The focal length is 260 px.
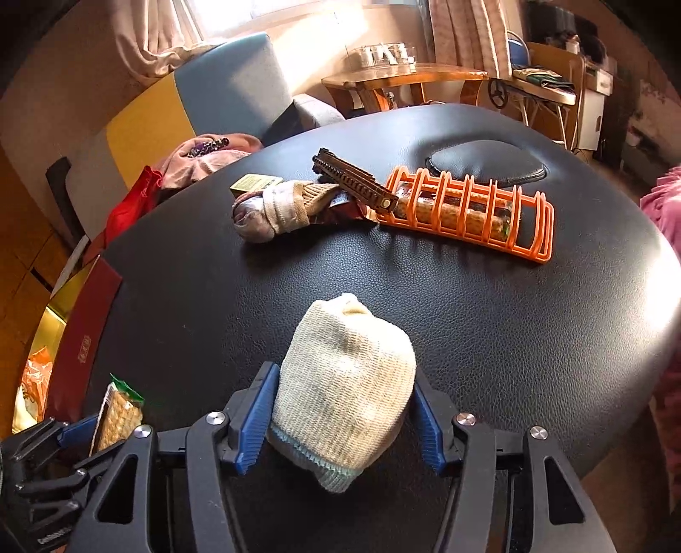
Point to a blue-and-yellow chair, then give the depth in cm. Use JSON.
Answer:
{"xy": [221, 94], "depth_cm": 65.0}

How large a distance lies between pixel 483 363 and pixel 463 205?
0.102 meters

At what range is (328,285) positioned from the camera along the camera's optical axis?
0.181 meters

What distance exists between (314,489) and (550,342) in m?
0.154

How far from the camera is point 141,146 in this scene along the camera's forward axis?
2.188 ft

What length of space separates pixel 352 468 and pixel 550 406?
4.25 inches

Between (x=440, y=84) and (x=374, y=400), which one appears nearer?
(x=374, y=400)

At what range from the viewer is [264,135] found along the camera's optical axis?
79.6cm

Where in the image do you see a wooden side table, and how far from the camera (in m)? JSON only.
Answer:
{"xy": [404, 79], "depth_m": 0.573}

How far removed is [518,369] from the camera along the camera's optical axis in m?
0.114

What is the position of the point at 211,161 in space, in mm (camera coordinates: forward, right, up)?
(503, -301, 321)

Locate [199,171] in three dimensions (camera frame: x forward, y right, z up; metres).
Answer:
(0.486, -0.320, 0.289)

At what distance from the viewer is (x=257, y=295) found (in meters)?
0.193

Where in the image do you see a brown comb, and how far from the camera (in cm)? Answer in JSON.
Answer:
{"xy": [353, 181], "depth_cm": 18.9}

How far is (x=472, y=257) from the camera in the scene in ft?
0.538

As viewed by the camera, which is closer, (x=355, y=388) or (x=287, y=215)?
(x=355, y=388)

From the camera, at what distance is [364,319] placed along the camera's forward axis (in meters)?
0.102

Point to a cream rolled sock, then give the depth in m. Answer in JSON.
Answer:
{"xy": [345, 383], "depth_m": 0.090}

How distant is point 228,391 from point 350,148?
325 millimetres

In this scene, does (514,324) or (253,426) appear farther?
(514,324)

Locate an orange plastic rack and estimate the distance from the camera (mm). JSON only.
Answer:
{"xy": [468, 213], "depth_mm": 158}

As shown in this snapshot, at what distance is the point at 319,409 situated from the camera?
0.299 feet
